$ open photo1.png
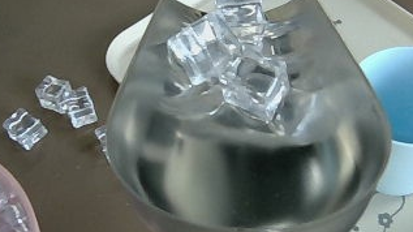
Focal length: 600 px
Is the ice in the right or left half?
Left.
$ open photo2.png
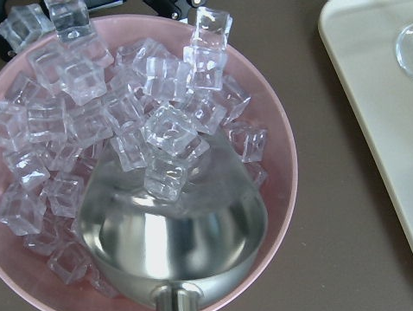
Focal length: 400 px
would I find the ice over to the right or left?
Left.
